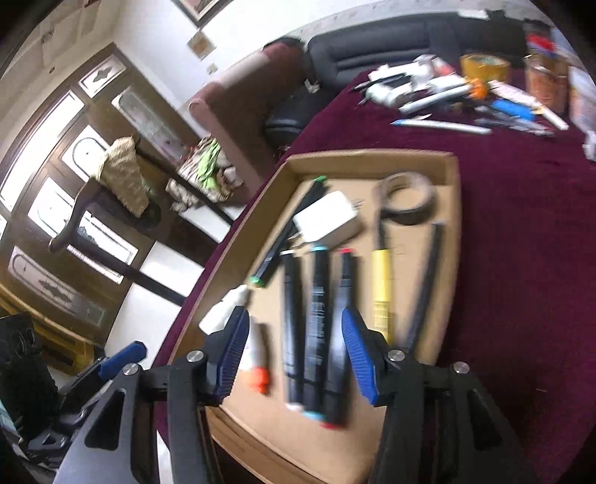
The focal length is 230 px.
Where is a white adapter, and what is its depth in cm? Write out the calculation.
Pixel: (332, 220)
Opposite edges: (302, 238), (353, 207)
Size in pixels = √((353 − 302)² + (238 − 207)²) = 60 px
True size ≈ 5.5 cm
Distance from the camera = focal length × true size ÷ size in pixels = 230 × 5.5 ÷ 60 = 21.1 cm
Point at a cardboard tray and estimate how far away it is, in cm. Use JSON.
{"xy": [284, 447], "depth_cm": 13.4}
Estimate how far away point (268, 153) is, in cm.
131.5
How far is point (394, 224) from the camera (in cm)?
19.9
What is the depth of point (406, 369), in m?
0.07
